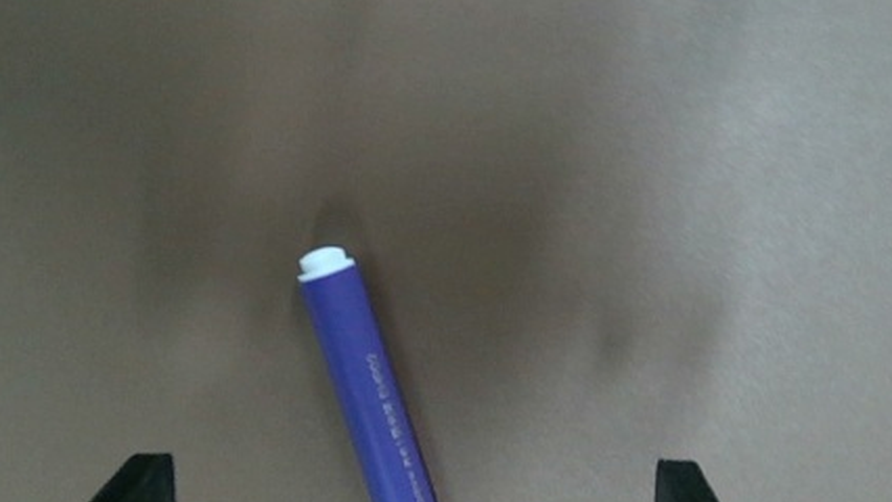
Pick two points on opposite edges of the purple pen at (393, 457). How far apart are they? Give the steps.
Real size ≈ 1.5 cm
Edge pixels: (363, 468), (418, 450)
Apparent size = √((418 − 363)² + (468 − 450)²) = 58 px
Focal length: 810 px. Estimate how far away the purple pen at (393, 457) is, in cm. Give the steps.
Depth = focal length × real size / apparent size = 810 × 1.5 / 58 = 20.9 cm
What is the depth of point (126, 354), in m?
0.22
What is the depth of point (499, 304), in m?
0.21
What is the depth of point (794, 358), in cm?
19.9
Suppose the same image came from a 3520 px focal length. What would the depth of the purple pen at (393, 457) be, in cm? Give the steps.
Depth = focal length × real size / apparent size = 3520 × 1.5 / 58 = 91.0 cm
